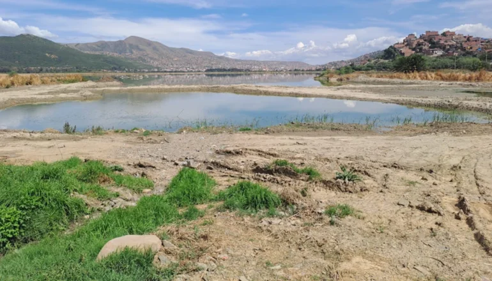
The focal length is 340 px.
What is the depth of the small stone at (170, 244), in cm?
480.1
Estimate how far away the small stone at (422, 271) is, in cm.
430.1
